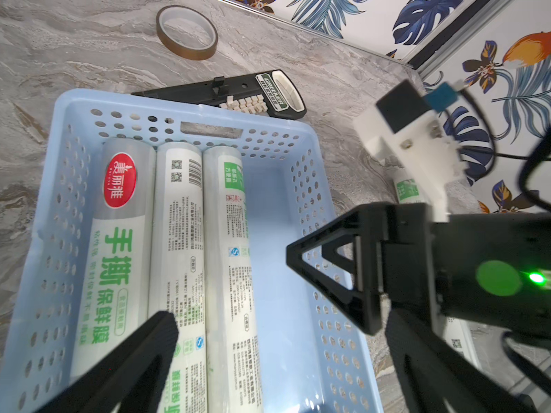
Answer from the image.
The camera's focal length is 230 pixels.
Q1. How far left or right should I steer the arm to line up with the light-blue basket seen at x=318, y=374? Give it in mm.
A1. 41 millimetres right, roughly.

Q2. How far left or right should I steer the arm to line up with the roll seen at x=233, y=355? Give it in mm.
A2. 45 millimetres left, roughly.

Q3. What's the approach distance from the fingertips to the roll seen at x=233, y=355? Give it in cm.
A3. Something like 6.4 centimetres.

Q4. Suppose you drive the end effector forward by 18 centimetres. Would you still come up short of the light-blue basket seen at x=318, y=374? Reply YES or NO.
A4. NO

